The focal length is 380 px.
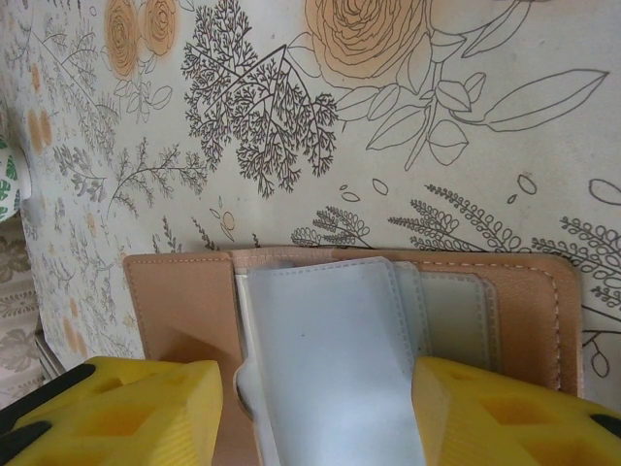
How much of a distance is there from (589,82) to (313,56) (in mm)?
67

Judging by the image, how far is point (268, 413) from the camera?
0.13 m

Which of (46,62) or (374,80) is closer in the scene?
(374,80)

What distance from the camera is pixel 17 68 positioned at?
333mm

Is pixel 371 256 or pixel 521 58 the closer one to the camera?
pixel 521 58

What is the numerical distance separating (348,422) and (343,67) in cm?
9.9

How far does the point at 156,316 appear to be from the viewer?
15.2 cm

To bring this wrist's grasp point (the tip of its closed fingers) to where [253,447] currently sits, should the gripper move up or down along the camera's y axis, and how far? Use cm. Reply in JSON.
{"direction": "down", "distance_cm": 4.5}

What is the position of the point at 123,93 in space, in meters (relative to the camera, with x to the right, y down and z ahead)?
(-0.098, -0.072, 0.195)

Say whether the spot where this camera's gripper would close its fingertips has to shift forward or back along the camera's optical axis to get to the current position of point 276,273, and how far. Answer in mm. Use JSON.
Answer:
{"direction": "forward", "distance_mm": 18}

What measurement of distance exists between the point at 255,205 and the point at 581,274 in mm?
98

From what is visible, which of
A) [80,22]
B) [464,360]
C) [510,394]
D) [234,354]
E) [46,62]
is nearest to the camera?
[510,394]

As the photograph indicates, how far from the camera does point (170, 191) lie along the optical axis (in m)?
0.18

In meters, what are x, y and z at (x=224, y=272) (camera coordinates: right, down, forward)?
(-0.031, 0.014, 0.132)

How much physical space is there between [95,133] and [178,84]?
109mm

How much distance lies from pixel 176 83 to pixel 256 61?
54 millimetres

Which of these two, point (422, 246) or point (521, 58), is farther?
point (422, 246)

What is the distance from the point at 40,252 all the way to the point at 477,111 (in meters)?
0.48

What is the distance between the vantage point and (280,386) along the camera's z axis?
0.391 ft

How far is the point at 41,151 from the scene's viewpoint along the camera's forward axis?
1.093 ft

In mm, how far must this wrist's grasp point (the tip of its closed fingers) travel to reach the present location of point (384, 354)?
20

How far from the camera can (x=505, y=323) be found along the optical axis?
8.3cm

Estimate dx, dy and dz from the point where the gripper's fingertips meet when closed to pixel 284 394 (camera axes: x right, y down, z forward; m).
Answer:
(-0.010, 0.015, 0.026)

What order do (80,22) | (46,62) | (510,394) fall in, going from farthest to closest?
1. (46,62)
2. (80,22)
3. (510,394)

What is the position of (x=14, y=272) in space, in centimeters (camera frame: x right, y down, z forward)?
(-42.0, 5.6, 52.6)

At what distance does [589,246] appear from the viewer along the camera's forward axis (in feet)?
0.23

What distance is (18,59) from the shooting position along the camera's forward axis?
327 mm
